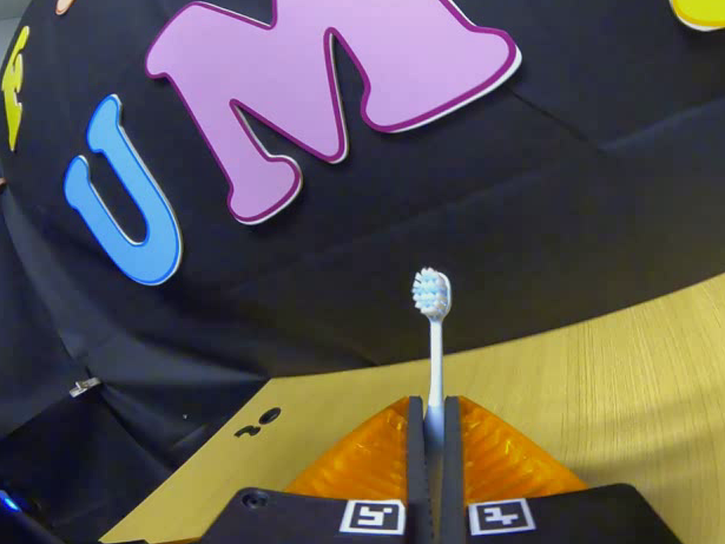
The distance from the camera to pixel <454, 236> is 35.4 cm.
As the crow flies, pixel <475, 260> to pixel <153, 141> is 41.6 cm.
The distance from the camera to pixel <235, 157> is 37.0 cm.
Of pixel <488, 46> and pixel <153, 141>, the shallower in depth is pixel <488, 46>.
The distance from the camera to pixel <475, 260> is 36.5 cm.
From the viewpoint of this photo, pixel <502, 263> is 35.8 cm away.
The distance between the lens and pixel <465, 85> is 25.7 cm.
